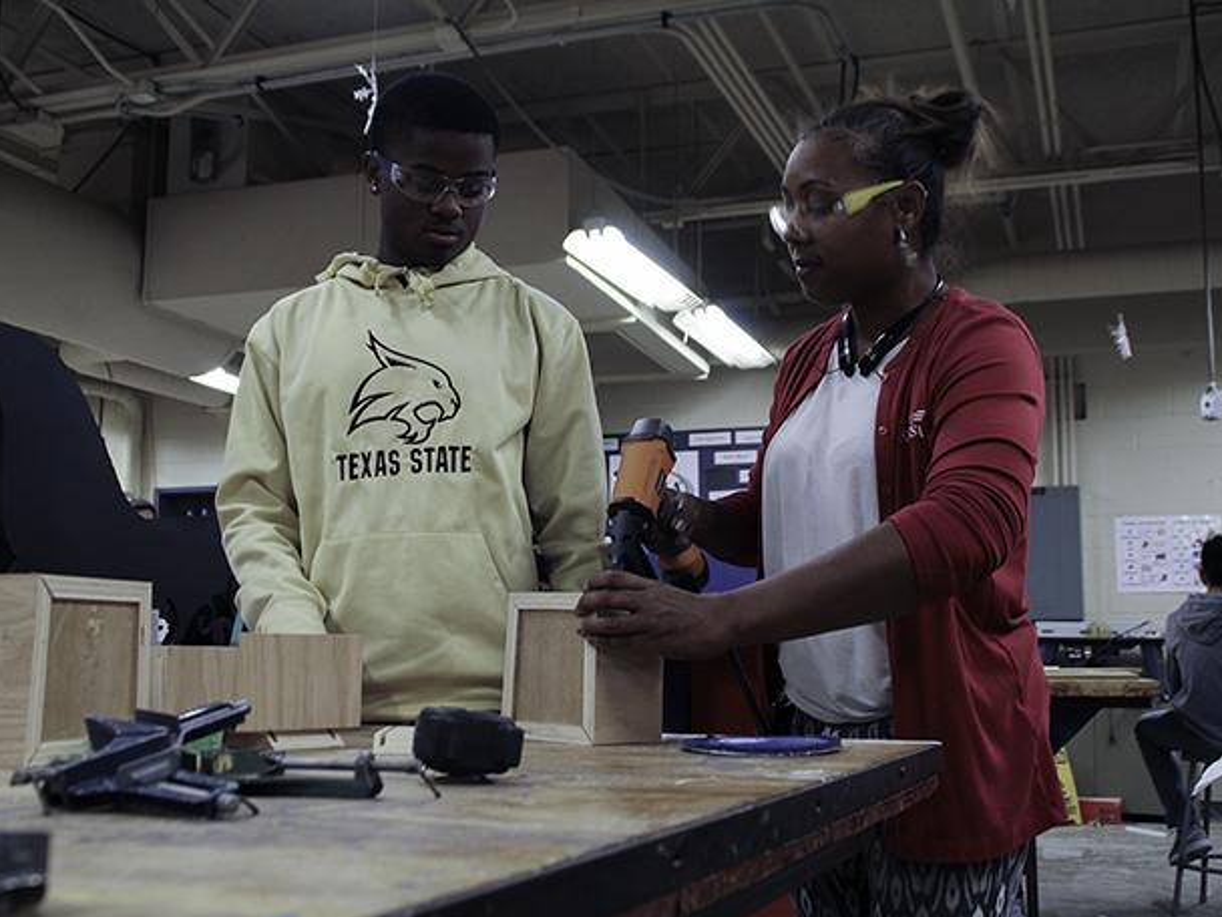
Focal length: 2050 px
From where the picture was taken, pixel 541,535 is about 2.43 m away.
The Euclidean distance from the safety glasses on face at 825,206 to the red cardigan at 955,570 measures 0.51 m.
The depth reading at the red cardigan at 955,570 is 2.08 m.
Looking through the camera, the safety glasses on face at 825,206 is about 2.37 m away.
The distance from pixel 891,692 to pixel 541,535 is 0.45 m.
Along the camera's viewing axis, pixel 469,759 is 1.72 m out.
